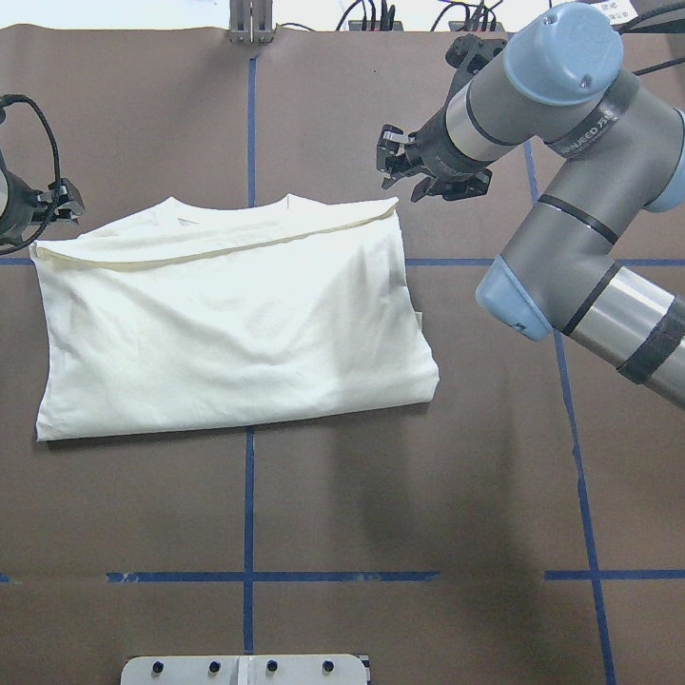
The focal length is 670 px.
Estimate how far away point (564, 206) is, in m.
0.558
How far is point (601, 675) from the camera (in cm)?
72.7
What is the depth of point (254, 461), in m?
0.801
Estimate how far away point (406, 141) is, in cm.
71.3
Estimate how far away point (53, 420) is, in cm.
79.5
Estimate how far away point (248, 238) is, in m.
0.894
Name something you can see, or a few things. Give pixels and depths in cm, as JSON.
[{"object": "aluminium frame post", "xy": [250, 21], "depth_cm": 99.1}]
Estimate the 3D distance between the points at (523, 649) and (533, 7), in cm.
107.5
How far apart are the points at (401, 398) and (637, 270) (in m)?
0.382
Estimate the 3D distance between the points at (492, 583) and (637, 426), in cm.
27.2
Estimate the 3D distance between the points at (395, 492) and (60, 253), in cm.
51.9
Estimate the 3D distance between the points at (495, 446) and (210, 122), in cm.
60.2
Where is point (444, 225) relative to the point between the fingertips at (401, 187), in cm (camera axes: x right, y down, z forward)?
8.2, 2.9, 10.3
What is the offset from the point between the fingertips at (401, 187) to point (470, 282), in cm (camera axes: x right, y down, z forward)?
10.7, 11.0, 7.0
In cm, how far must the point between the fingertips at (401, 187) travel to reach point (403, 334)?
18.2
